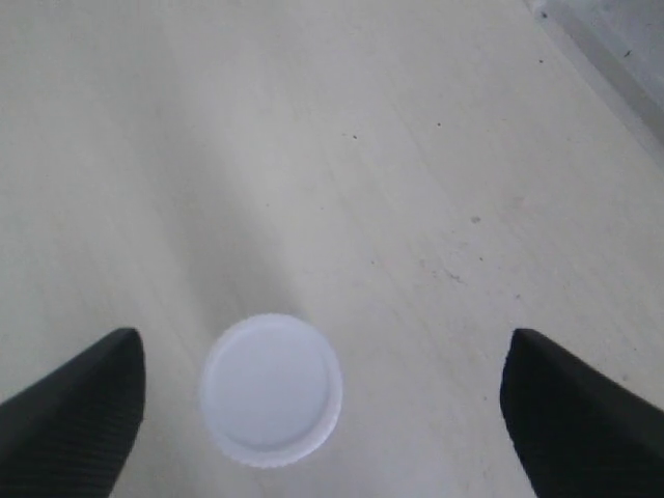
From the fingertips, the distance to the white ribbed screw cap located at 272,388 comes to 16 mm.
